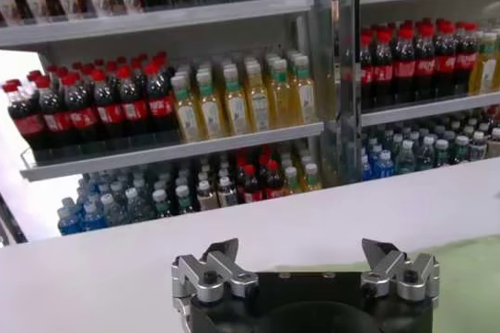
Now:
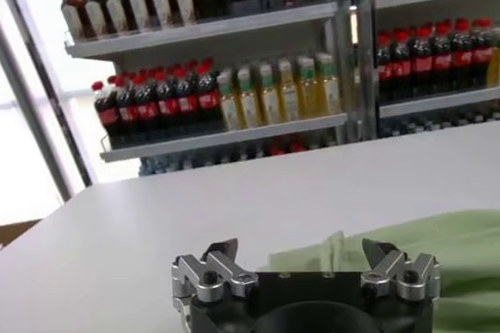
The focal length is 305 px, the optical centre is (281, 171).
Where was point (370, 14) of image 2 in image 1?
[353, 9]
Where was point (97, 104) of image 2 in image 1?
[12, 109]
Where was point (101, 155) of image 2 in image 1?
[23, 172]
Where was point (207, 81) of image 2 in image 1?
[159, 83]
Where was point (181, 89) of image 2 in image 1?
[126, 93]
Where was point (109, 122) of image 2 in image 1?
[30, 133]
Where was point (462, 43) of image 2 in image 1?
[446, 47]
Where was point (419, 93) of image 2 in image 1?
[400, 100]
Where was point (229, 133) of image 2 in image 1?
[188, 145]
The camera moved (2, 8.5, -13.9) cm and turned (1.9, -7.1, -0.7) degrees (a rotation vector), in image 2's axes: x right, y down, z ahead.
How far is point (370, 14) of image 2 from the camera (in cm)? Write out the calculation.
Match in image 1: (353, 9)
Lens distortion: small
Corrected for the turn = (353, 9) rotated by (-1.9, 7.1, 0.7) degrees = (395, 17)
Disparity in x = 395 - 370 = 25 px
Pixels from centre = 395 - 281 = 114 px
Depth = (focal length * move right - pixels from centre * move ahead) / disparity = (305 * 2 - 114 * (-13.9)) / 25 = (610 - (-1584.6)) / 25 = 2194.6 / 25 = 87.8 cm
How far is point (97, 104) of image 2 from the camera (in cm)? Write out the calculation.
Match in image 1: (12, 109)
Lens distortion: small
Corrected for the turn = (12, 109) rotated by (-1.9, 7.1, 0.7) degrees = (75, 122)
Disparity in x = 75 - 97 = -22 px
Pixels from centre = 75 - 281 = -206 px
Depth = (focal length * move right - pixels from centre * move ahead) / disparity = (305 * 2 - (-206) * (-13.9)) / (-22) = (610 - 2863.4) / (-22) = -2253.4 / (-22) = 102.4 cm
